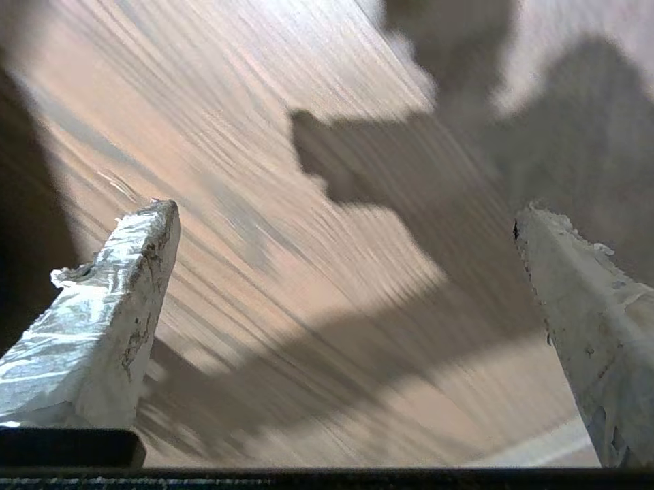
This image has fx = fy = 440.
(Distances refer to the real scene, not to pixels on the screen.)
Can you estimate how far the spot at pixel [473, 311] is from the spot at pixel [408, 186]?
0.114 m

Could you work out the distance between the spot at pixel [266, 25] and the spot at pixel [197, 197]?
0.128 m

Which is more close to camera, the spot at pixel [447, 362] or the spot at pixel [360, 101]?
The spot at pixel [360, 101]

